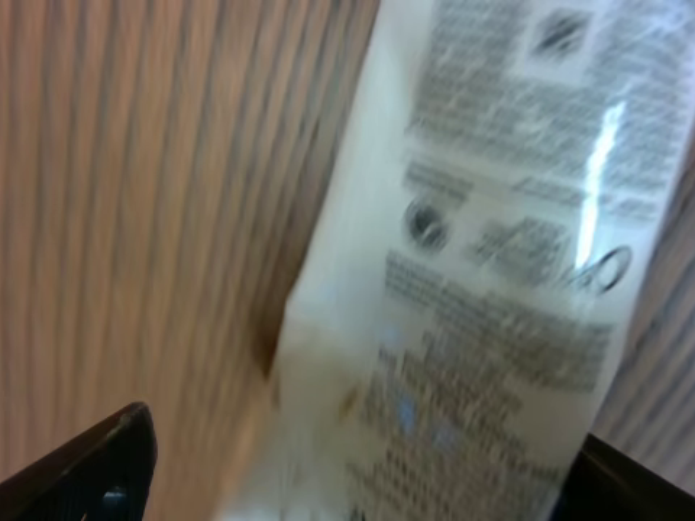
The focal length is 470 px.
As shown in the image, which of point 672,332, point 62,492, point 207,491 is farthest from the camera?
point 207,491

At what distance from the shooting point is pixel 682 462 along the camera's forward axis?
4.43 inches

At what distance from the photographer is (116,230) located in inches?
5.34

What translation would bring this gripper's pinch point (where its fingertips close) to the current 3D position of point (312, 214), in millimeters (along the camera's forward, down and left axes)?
(24, -46, 6)

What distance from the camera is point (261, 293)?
129 mm

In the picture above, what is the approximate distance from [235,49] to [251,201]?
0.123 ft

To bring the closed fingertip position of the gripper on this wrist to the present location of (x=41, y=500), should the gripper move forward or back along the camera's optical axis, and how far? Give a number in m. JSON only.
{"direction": "back", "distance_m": 0.036}

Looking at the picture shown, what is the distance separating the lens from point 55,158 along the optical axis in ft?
0.439

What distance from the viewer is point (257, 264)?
127 millimetres

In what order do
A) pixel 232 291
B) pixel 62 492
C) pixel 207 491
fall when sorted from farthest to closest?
pixel 207 491, pixel 232 291, pixel 62 492

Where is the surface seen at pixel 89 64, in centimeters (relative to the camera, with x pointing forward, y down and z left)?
(12.4, -5.3, 7.0)

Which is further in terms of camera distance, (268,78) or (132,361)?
(132,361)

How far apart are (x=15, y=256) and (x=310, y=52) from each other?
116 millimetres

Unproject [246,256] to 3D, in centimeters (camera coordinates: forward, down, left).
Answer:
(12.7, -0.1, 2.7)

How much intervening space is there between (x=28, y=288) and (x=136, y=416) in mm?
93

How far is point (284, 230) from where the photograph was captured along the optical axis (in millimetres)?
123

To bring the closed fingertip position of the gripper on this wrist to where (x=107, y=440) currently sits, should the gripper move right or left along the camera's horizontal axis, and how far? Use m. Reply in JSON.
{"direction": "left", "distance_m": 0.037}

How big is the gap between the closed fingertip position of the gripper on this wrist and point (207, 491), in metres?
0.083

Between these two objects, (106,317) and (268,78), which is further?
(106,317)

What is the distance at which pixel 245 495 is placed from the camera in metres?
0.149

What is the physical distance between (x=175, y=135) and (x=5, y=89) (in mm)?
57

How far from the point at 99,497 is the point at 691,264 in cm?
12.2

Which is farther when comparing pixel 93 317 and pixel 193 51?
pixel 93 317

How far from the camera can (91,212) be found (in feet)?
0.447

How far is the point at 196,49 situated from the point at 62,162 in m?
0.054

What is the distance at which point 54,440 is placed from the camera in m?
0.165

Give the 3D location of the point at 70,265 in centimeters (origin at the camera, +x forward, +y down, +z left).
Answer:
(14.3, 0.2, 8.6)
